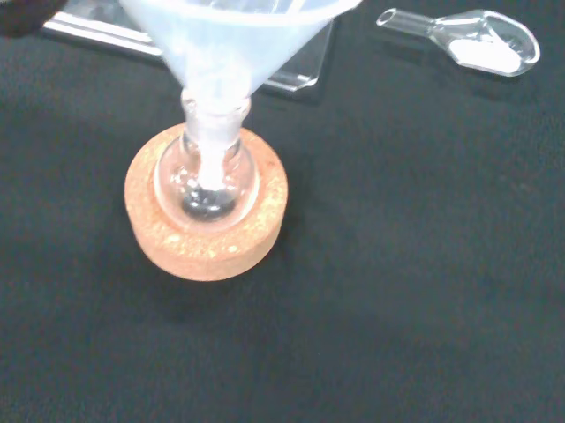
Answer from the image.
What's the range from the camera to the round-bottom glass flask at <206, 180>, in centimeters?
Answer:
The camera sees the round-bottom glass flask at <206, 180> at a depth of 23.9cm.
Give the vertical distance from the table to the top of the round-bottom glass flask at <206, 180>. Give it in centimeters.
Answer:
The top of the round-bottom glass flask at <206, 180> is 9.5cm above the table.
